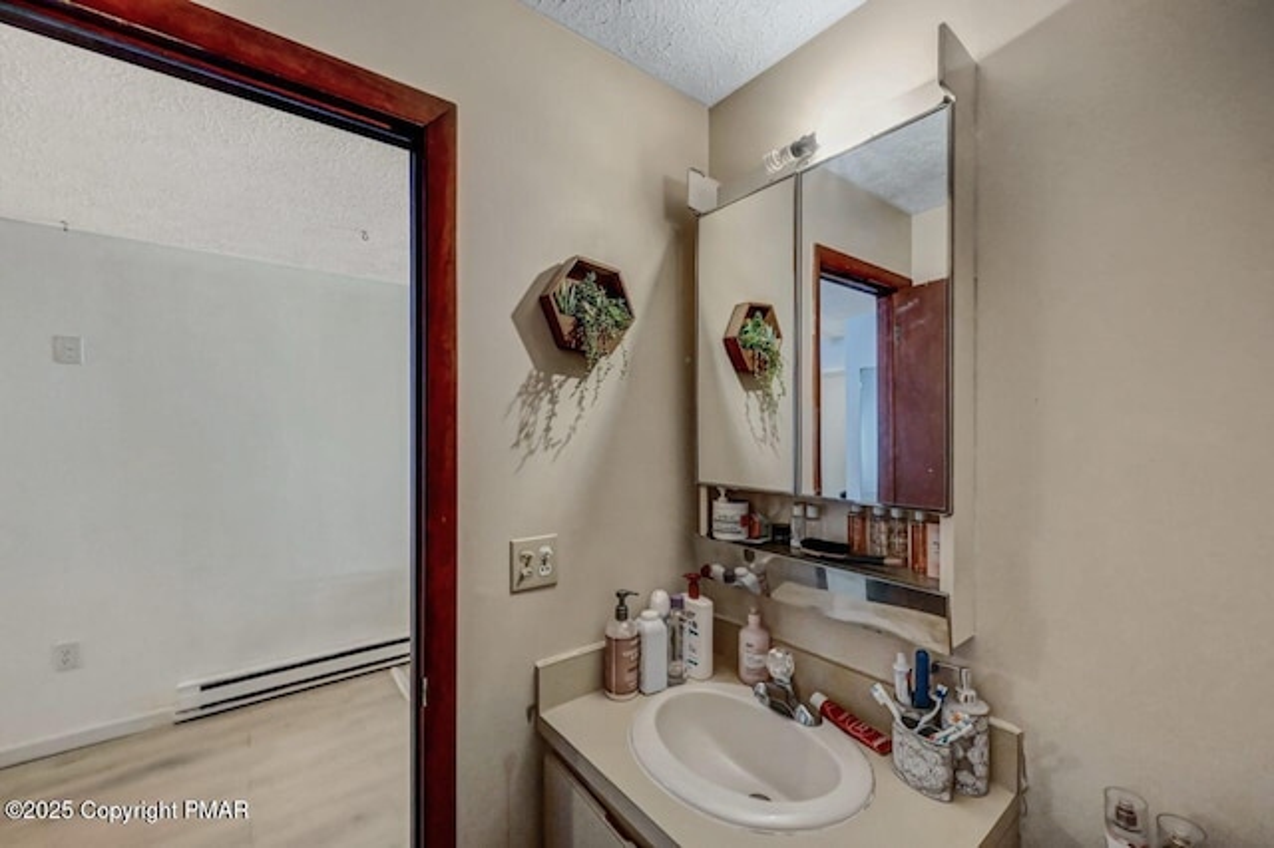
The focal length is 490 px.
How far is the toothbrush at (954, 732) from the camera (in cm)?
79.2
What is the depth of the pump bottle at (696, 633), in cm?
118.3
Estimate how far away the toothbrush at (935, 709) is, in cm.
84.3
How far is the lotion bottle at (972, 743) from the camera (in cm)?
80.1
